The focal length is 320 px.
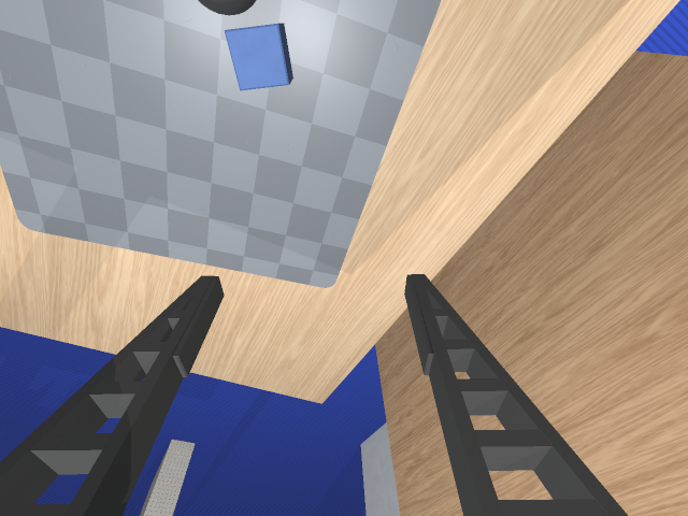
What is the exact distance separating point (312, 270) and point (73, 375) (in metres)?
1.830

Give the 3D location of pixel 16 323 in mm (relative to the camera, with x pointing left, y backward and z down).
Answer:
(535, -527, 106)

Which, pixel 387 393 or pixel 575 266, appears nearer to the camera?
pixel 575 266

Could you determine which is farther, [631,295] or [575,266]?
[575,266]

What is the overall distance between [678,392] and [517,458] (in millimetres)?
436

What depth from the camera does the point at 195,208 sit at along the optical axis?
1.366ft

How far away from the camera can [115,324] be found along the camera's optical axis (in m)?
0.537

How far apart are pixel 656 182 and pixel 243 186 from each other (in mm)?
547

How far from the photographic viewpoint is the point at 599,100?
56.2 centimetres

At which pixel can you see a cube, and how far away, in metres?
(260, 56), 0.282 metres

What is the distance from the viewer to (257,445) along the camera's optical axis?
215.2 centimetres

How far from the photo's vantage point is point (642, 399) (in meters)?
0.366

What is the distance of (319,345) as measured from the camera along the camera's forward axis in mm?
592

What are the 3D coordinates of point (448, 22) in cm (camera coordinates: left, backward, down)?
(-10.1, -31.1, -22.8)

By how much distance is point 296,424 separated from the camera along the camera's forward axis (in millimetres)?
2003

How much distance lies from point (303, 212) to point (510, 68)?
28.0 centimetres

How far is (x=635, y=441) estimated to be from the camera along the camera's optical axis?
1.173 ft

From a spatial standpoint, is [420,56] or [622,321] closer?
[420,56]
